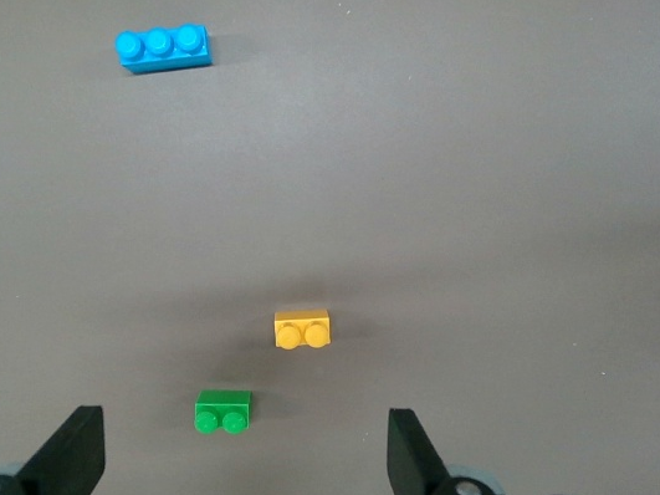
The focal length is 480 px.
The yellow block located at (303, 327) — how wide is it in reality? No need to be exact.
4 cm

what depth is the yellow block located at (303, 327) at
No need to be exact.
56 cm

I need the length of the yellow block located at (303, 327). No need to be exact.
6 cm

